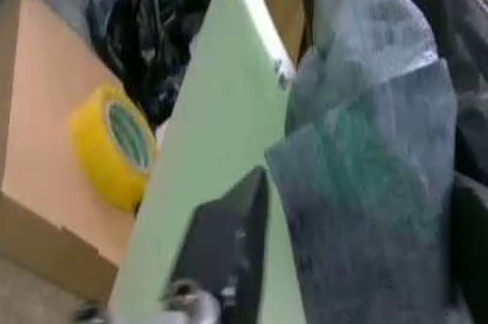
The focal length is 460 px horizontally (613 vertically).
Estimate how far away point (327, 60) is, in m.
0.14
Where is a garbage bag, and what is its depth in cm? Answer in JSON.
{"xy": [146, 20], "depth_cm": 90.0}
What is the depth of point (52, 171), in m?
0.51
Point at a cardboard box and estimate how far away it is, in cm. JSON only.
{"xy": [37, 211], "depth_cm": 45.9}
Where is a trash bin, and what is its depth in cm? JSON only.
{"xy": [227, 120], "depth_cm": 19.1}
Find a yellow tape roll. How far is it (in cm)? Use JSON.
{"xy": [120, 159], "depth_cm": 56.4}
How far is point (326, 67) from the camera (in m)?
0.14
